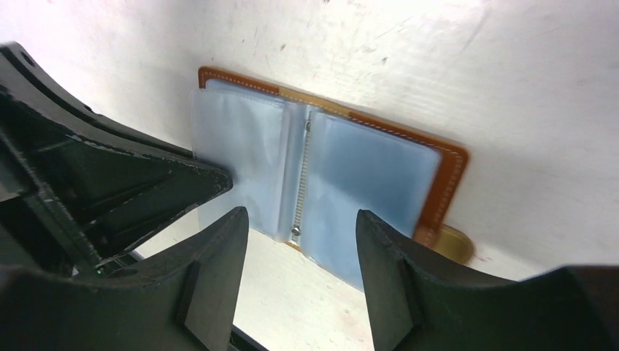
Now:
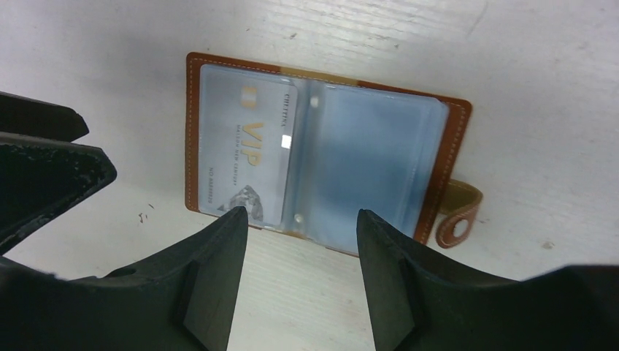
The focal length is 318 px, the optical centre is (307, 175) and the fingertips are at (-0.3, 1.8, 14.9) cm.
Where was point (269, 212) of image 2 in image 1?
[267, 222]
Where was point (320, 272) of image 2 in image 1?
[318, 280]
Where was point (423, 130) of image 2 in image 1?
[415, 175]
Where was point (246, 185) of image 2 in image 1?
[246, 194]
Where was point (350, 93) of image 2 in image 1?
[346, 127]
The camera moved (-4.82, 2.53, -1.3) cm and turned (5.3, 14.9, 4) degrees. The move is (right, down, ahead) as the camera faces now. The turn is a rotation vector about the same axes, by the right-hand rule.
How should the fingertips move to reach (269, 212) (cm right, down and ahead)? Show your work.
Match in image 1: (267, 222)
Lens distortion: small
Without the rotation = (267, 222) rotated by (-5.3, -14.9, -4) degrees = (181, 263)
Shift in x = 181 − 269 = -88 px
Pixels from centre = 181 − 307 = -126 px
Depth = (focal length × move right − pixels from centre × move ahead) ÷ shift = (318 × (-4.82) − (-126) × (-1.3)) ÷ (-88) = (-1532.76 − 163.8) ÷ (-88) = -1696.56 ÷ (-88) = 19.3 cm
Right of the camera = (x − centre x) × depth ÷ focal length = (269 − 307) × 19.3 ÷ 318 = -2.3 cm
Down from the camera = (y − centre y) × depth ÷ focal length = (212 − 175) × 19.3 ÷ 318 = 2.2 cm
Offset = (right, down, depth) − fingertips = (-2.3, 2.2, 19.3) − (-0.3, 1.8, 14.9) = (-2.0, 0.4, 4.4) cm
Is that point where the fingertips would close? no
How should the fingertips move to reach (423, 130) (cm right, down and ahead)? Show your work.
Match in image 1: (415, 175)
Lens distortion: small
Without the rotation = (415, 175) rotated by (-5.3, -14.9, -4) degrees = (329, 200)
Shift in x = 329 − 423 = -94 px
Pixels from centre = 329 − 307 = 22 px
Depth = (focal length × move right − pixels from centre × move ahead) ÷ shift = (318 × (-4.82) − 22 × (-1.3)) ÷ (-94) = (-1532.76 − (-28.6)) ÷ (-94) = -1504.16 ÷ (-94) = 16.0 cm
Right of the camera = (x − centre x) × depth ÷ focal length = (423 − 307) × 16.0 ÷ 318 = 5.8 cm
Down from the camera = (y − centre y) × depth ÷ focal length = (130 − 175) × 16.0 ÷ 318 = -2.3 cm
Offset = (right, down, depth) − fingertips = (5.8, -2.3, 16.0) − (-0.3, 1.8, 14.9) = (6.1, -4.1, 1.1) cm
Is that point where the fingertips would close? no
